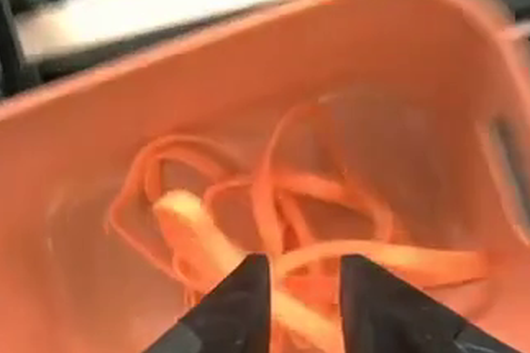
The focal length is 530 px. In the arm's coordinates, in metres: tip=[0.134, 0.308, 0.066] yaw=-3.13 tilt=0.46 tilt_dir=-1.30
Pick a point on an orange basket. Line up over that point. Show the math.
Orange basket: at (401, 50)
Spot straight below the gripper: (312, 266)
Gap right in the picture ~ 0.024 m
Gap up in the picture ~ 0.057 m
Picture right, in the arm's axes = (cos(yaw), sin(yaw)) = (cos(-3.13), sin(-3.13)) = (-1.000, -0.012)
Picture up, in the arm's axes = (-sin(yaw), cos(yaw)) = (0.012, -1.000)
Move = gap right * picture right + gap up * picture up = 0.024 * (-1.000, -0.012) + 0.057 * (0.012, -1.000) = (-0.023, -0.057) m
Target = tip + move = (0.134, 0.308) + (-0.023, -0.057) = (0.111, 0.251) m
Length of the move = sqrt((-0.023)**2 + (-0.057)**2) = 0.061 m
Lined up before moving (within 0.02 m)? 0.061 >= 0.02, so no
